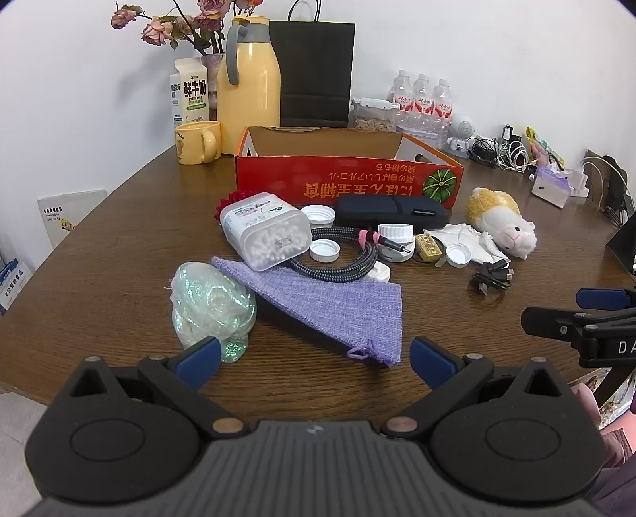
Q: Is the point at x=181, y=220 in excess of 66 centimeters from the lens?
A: No.
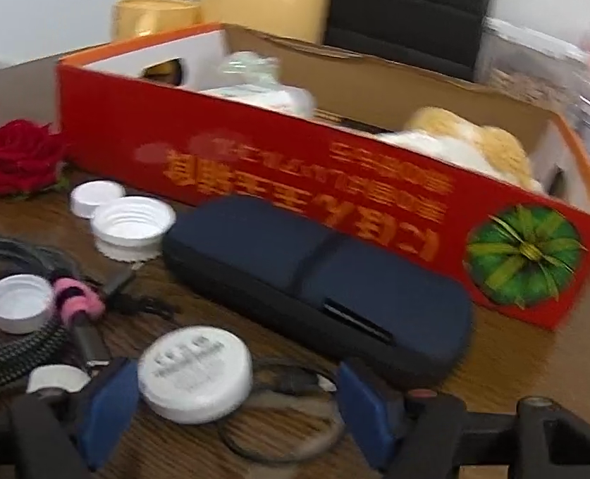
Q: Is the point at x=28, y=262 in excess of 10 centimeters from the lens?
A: Yes.
